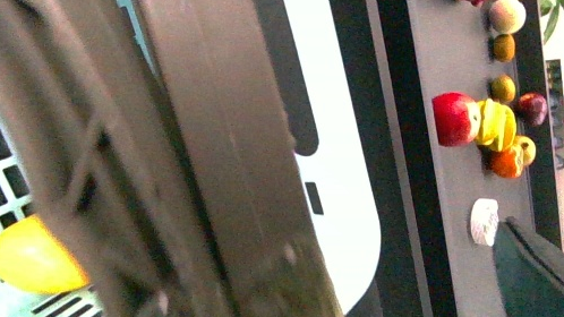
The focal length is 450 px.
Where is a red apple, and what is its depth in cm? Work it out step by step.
Position in the image: (456, 113)
Opposite edges: (453, 91), (462, 144)
Size in pixels = √((462 − 453)² + (144 − 91)²) = 54 px
Physical size ≈ 9.4 cm
Distance = focal length × physical size ÷ size in pixels = 450 × 9.4 ÷ 54 = 78.3 cm
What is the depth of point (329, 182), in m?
0.290
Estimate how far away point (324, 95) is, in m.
0.275
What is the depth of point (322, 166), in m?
0.288
